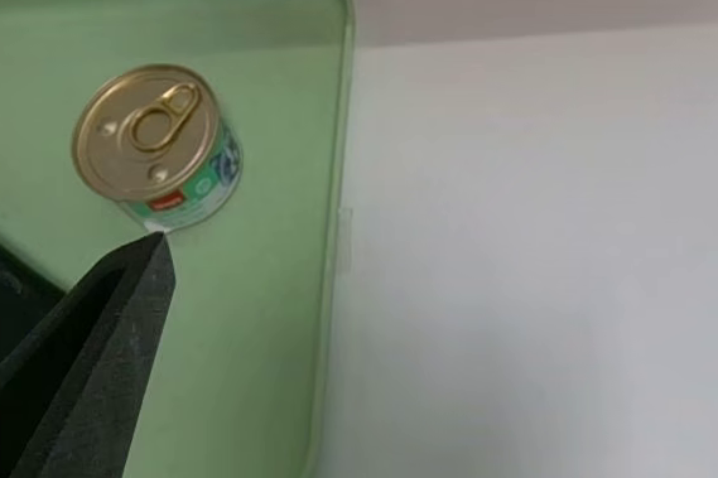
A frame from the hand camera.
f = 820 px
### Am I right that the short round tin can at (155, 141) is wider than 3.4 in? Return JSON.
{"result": false}

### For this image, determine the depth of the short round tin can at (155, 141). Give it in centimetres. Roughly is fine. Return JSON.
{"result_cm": 34}

